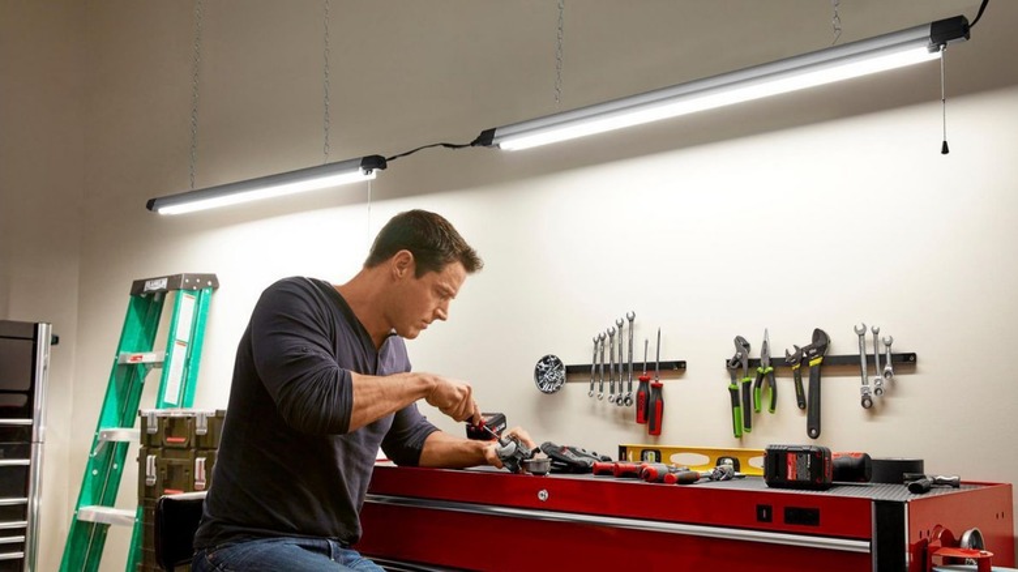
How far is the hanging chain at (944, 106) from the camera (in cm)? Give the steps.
Opposite edges: (943, 45), (945, 155)
Physical span parallel to the image plane ≈ 33.3 cm
Apparent span = √((945 - 943)² + (155 - 45)²) = 110 px
Focal length ≈ 960 px
Distance = focal length · physical span / apparent span = 960 · 33.3 / 110 = 290.6 cm
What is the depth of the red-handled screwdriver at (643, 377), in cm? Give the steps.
Opposite edges: (647, 339), (640, 424)
Physical span parallel to the image plane ≈ 30.9 cm
Apparent span = √((647 - 640)² + (424 - 339)²) = 85 px
Distance = focal length · physical span / apparent span = 960 · 30.9 / 85 = 349.0 cm
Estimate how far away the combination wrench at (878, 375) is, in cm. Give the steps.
Opposite edges: (877, 326), (878, 396)
Physical span parallel to the image plane ≈ 21.8 cm
Apparent span = √((878 - 877)² + (396 - 326)²) = 70 px
Distance = focal length · physical span / apparent span = 960 · 21.8 / 70 = 299.0 cm
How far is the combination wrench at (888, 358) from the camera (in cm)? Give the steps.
Opposite edges: (888, 335), (888, 381)
Physical span parallel to the image plane ≈ 14.4 cm
Apparent span = 381 - 335 = 46 px
Distance = focal length · physical span / apparent span = 960 · 14.4 / 46 = 300.5 cm
